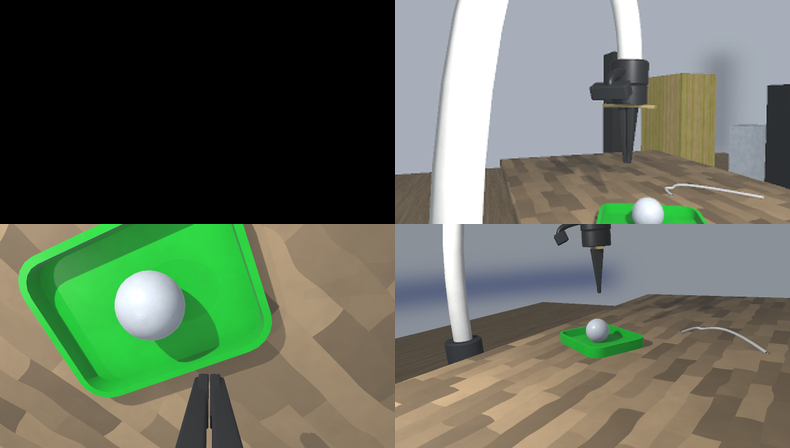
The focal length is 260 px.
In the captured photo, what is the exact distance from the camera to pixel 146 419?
0.302 meters

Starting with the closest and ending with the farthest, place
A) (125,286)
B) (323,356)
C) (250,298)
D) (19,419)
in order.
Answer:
(125,286)
(250,298)
(323,356)
(19,419)

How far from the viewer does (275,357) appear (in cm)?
26.6

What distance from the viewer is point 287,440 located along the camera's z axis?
0.307 metres

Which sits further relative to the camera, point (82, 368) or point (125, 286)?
point (82, 368)

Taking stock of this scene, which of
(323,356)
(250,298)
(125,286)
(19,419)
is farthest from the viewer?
(19,419)

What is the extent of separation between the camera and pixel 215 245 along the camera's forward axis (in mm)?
222

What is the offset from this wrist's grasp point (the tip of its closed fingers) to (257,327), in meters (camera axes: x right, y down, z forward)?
(0.050, -0.032, 0.103)

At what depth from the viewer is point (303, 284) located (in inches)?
9.29

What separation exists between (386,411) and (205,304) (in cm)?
23.3

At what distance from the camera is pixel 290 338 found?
0.257m

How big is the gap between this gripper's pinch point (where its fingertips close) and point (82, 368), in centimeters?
16.6

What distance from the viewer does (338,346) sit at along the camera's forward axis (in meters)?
0.259

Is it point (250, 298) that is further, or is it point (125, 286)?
point (250, 298)

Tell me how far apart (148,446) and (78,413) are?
9.1 cm

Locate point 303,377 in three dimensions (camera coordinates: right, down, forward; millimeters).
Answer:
(110, 44, 274)

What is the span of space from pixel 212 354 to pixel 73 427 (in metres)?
0.194

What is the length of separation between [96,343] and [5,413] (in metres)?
0.154

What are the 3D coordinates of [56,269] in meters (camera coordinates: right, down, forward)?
(-0.126, -0.060, 0.234)

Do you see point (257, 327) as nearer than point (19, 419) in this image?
Yes

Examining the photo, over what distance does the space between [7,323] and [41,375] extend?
0.205 feet

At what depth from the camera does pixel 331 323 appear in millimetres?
249

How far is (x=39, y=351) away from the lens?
0.271m

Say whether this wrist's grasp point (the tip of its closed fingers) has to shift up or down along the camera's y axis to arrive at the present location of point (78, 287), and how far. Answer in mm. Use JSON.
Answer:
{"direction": "up", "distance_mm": 69}

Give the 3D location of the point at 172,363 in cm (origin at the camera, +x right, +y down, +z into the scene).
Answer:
(-2.5, 2.8, 26.3)

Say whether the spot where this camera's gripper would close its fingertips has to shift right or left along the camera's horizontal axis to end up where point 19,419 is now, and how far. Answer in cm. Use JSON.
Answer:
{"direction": "left", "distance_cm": 21.5}

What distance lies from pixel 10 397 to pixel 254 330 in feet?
0.914
